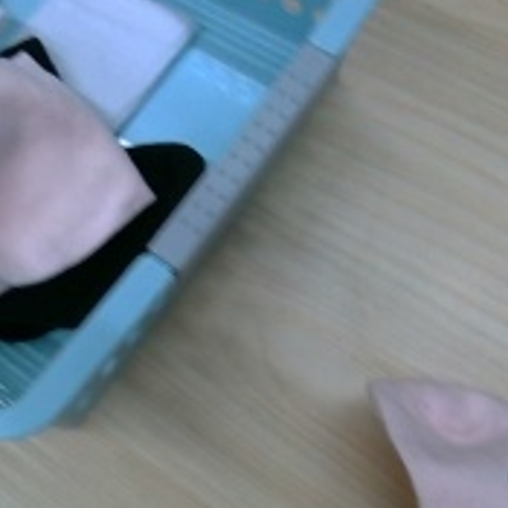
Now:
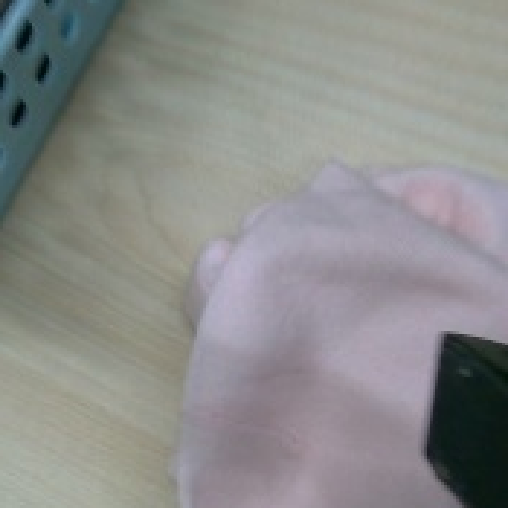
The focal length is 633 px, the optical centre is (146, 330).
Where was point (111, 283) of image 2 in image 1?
[228, 407]
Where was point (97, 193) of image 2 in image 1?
[223, 332]
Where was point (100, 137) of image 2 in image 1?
[230, 287]
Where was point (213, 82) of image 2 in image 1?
[325, 261]
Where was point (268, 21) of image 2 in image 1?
[373, 221]
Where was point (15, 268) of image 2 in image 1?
[150, 382]
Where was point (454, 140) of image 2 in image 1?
[506, 341]
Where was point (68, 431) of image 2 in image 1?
out of view
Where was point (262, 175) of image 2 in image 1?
[357, 342]
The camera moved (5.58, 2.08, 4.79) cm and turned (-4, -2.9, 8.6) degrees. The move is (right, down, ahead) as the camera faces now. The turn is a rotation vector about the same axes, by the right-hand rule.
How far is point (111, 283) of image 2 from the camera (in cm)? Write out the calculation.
In image 1: (228, 407)
Lens distortion: small
With the camera's turn undone = (228, 407) rotated by (4, 2.9, -8.6) degrees = (268, 348)
Shift in x = 268 - 111 = 157 px
Pixels from centre = 268 - 146 = 122 px
Depth = (focal length * move right - pixels from centre * move ahead) / shift = (633 * 5.58 - 122 * 4.79) / 157 = (3532.14 - 584.38) / 157 = 2947.76 / 157 = 18.8 cm
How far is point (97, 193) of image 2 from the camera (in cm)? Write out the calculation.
In image 1: (223, 332)
Lens distortion: small
With the camera's turn undone = (223, 332) rotated by (4, 2.9, -8.6) degrees = (252, 274)
Shift in x = 252 - 97 = 155 px
Pixels from centre = 252 - 146 = 106 px
Depth = (focal length * move right - pixels from centre * move ahead) / shift = (633 * 5.58 - 106 * 4.79) / 155 = (3532.14 - 507.74) / 155 = 3024.4 / 155 = 19.5 cm
